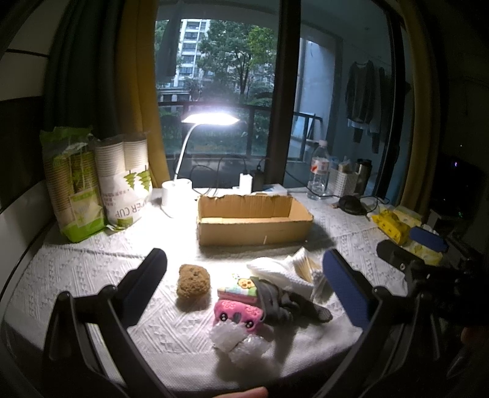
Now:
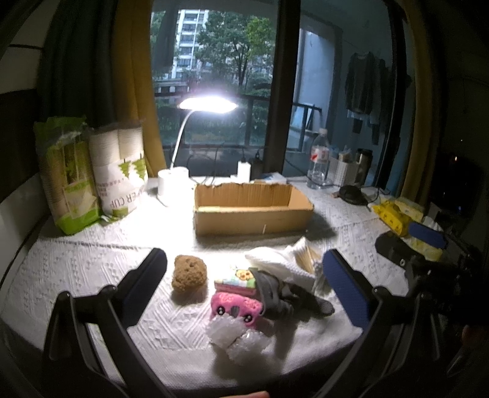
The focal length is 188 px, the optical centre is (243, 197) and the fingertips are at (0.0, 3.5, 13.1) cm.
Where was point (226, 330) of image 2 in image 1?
[229, 335]
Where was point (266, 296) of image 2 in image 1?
[266, 303]
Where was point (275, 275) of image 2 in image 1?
[275, 284]
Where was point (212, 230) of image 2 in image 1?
[215, 241]
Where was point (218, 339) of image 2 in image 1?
[221, 344]
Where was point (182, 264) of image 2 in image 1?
[186, 273]
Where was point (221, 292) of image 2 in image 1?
[224, 300]
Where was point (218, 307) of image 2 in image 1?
[221, 314]
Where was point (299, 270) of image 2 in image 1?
[297, 279]
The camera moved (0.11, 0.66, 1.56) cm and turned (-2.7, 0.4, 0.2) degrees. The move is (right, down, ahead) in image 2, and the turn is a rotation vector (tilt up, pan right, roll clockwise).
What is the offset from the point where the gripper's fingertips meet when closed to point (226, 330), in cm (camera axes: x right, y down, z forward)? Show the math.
In image 1: (229, 335)
Lens distortion: too large to triangulate
Estimated depth: about 17.4 cm
Right of the camera: about -1.9 cm
Down from the camera: about 15.1 cm
Offset = (right, down, depth) - fingertips = (-1.9, 15.1, 17.4) - (0.0, 3.5, 13.1) = (-1.9, 11.6, 4.3) cm
If I closed now, would that point be between the fingertips? no
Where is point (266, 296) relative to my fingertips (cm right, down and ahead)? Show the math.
In image 1: (266, 303)
Lens distortion: too large to triangulate
Estimated depth: about 21.5 cm
Right of the camera: about 3.0 cm
Down from the camera: about 12.6 cm
Offset = (right, down, depth) - fingertips = (3.0, 12.6, 21.5) - (0.0, 3.5, 13.1) = (3.0, 9.1, 8.4) cm
If I closed now, would that point be between the fingertips? no
